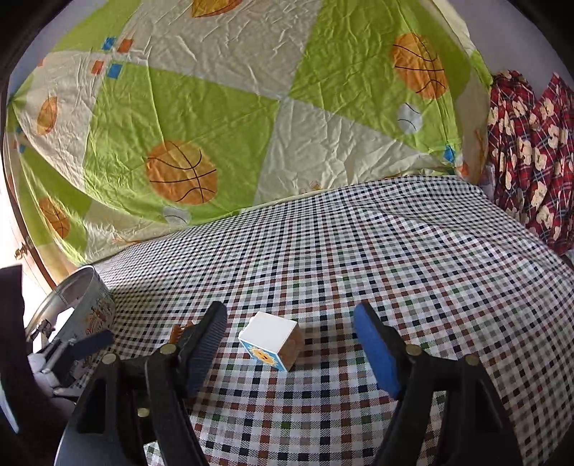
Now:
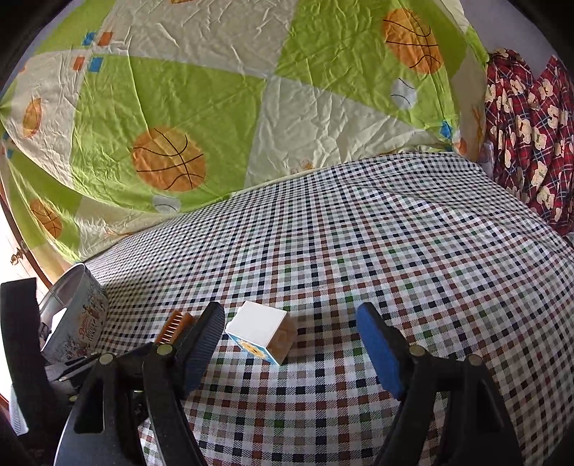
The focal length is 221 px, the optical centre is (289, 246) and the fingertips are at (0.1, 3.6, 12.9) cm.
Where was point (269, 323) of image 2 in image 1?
[280, 332]
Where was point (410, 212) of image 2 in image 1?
[412, 234]
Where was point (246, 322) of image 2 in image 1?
[258, 330]
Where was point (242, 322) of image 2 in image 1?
[254, 331]
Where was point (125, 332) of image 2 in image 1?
[133, 336]
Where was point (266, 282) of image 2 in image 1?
[275, 296]
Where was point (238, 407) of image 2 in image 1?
[247, 409]
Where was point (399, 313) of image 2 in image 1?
[399, 326]
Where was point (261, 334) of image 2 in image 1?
[272, 342]
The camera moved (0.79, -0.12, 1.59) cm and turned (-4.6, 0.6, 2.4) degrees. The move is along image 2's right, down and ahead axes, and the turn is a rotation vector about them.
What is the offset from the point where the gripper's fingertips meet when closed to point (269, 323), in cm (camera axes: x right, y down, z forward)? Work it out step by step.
In image 1: (280, 332)
Lens distortion: too large to triangulate
Depth ≈ 14.2 cm
Right of the camera ≈ -1.4 cm
Down from the camera ≈ 5.1 cm
From the fingertips = (right, down, depth) - fingertips = (-1.4, 5.1, 14.2) - (0.1, 3.6, 12.9) = (-1.5, 1.5, 1.3) cm
If I closed now, would that point be between the fingertips? maybe
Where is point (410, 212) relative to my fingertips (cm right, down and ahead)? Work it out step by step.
In image 1: (412, 234)
Lens distortion: too large to triangulate
Depth ≈ 24.8 cm
Right of the camera ≈ 15.3 cm
Down from the camera ≈ -4.3 cm
From the fingertips = (right, down, depth) - fingertips = (15.3, -4.3, 24.8) - (0.1, 3.6, 12.9) = (15.2, -7.9, 11.9) cm
If I closed now, would that point be between the fingertips? no
